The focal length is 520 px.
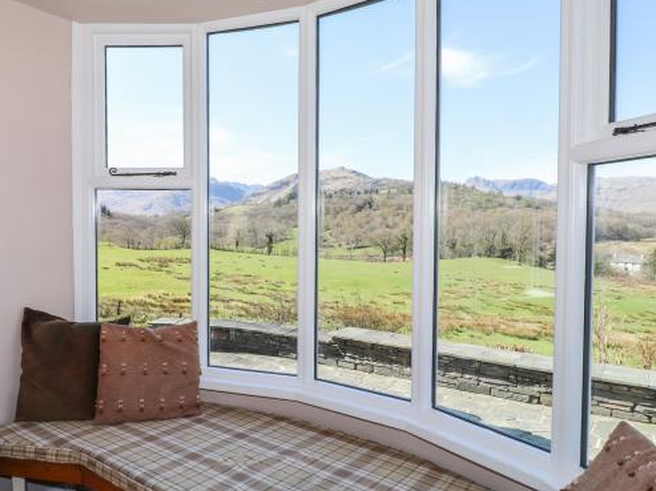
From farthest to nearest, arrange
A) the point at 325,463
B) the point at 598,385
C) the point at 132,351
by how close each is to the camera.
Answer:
1. the point at 132,351
2. the point at 325,463
3. the point at 598,385

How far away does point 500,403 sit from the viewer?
1.91m

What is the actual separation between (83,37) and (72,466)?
6.66 ft

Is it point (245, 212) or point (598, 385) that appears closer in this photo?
point (598, 385)

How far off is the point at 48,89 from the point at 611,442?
8.69 feet

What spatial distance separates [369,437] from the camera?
2.21 meters

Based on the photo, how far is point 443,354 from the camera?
2074 mm

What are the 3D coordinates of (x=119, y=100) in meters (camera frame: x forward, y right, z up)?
(2.63, -1.10, 0.76)

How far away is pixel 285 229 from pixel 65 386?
123cm

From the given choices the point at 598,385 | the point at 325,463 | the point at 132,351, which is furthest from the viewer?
the point at 132,351

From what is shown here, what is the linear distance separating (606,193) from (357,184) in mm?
1011

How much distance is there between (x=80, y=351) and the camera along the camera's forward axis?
2.25 meters

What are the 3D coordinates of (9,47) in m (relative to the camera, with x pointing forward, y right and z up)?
(2.27, -1.47, 0.91)

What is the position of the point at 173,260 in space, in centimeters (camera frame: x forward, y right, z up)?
(269, -82, -8)

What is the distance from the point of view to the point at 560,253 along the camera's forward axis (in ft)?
5.50

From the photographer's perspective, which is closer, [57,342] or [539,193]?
[539,193]

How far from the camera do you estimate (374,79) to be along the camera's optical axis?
228cm

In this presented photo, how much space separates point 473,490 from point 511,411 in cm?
30

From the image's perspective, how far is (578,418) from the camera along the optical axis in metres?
1.67

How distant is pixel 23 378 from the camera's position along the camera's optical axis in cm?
223

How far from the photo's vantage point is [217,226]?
104 inches

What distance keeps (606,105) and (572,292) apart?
553 millimetres

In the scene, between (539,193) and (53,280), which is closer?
(539,193)
